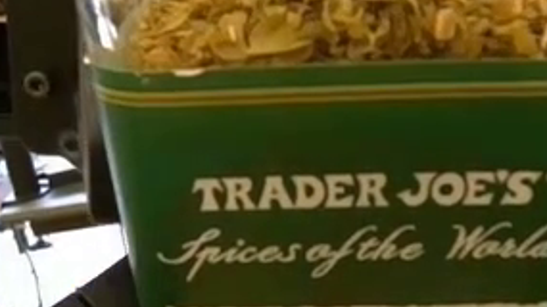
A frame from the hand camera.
Input: Is point column 31, row 94 in excess of 27 cm from the lens?
Output: No.
Input: Can you tell me whether point column 56, row 137 or point column 141, row 58 is closer to the camera? Use a full sentence.
Output: Weighing point column 56, row 137 against point column 141, row 58 for camera distance, the nearer is point column 141, row 58.
Input: In three-dimensional space, how far apart are point column 56, row 137 and point column 302, row 273? Use a full sentence.
Output: In the real scene, point column 56, row 137 and point column 302, row 273 are separated by 9 cm, point to point.
Input: What depth would a depth sensor at the camera report for point column 285, row 296? Use a full sentence.
Output: From where the picture was taken, point column 285, row 296 is about 6 cm away.
Input: I want to know how far point column 285, row 296 is from point column 45, row 0. Use a full sentence.
Output: Point column 45, row 0 lies at a distance from point column 285, row 296 of about 9 cm.
Input: Is it the case that point column 302, row 273 is closer to the camera than point column 45, row 0?
Output: Yes.
Input: Find out if point column 12, row 296 is farther than 700 cm from the camera
Output: No.
Input: Tell me the distance between point column 141, row 58 and point column 31, row 94. Use a full sentence.
Output: The direct distance between point column 141, row 58 and point column 31, row 94 works out to 9 cm.
